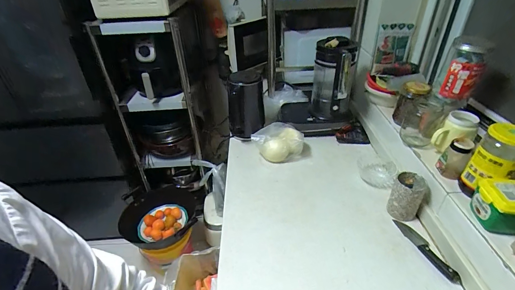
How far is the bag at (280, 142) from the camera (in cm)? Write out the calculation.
Opposite edges: (250, 138), (304, 138)
True span ≈ 19.9 cm
Apparent span = 304 − 250 = 54 px
Focal length ≈ 280 px
Distance = focal length × true span / apparent span = 280 × 19.9 / 54 = 103.2 cm
